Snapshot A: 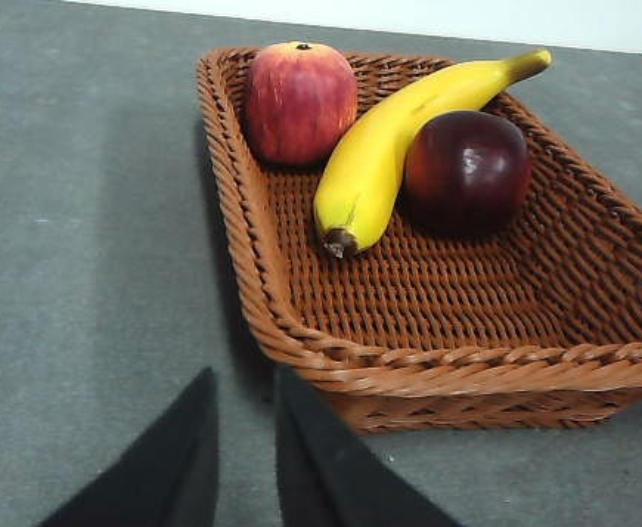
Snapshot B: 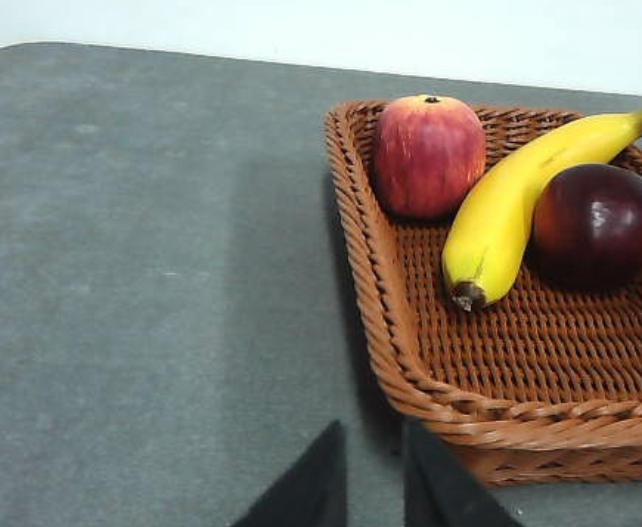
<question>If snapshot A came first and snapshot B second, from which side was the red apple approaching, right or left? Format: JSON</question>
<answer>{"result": "left"}</answer>
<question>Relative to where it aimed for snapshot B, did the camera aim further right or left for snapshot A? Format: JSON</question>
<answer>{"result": "right"}</answer>
